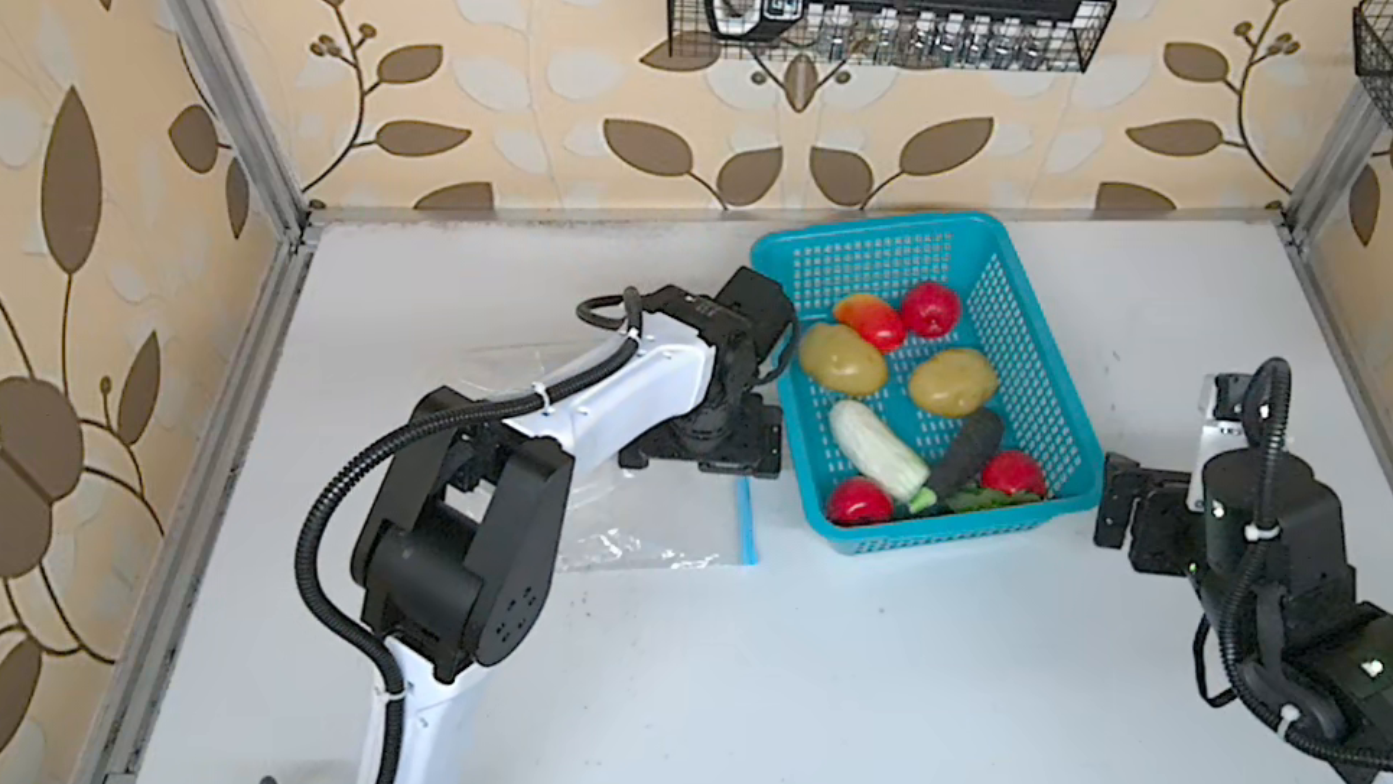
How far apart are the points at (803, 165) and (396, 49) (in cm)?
45.5
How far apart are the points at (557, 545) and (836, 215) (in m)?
0.757
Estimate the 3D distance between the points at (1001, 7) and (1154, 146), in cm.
42.1
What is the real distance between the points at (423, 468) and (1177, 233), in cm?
96.8
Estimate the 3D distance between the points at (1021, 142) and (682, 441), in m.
0.567
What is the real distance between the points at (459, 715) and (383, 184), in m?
0.780
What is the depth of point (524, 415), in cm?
57.9
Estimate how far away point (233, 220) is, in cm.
115.7
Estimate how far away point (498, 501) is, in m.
0.596
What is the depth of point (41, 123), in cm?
84.4
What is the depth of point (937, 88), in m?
1.132
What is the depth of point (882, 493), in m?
0.947
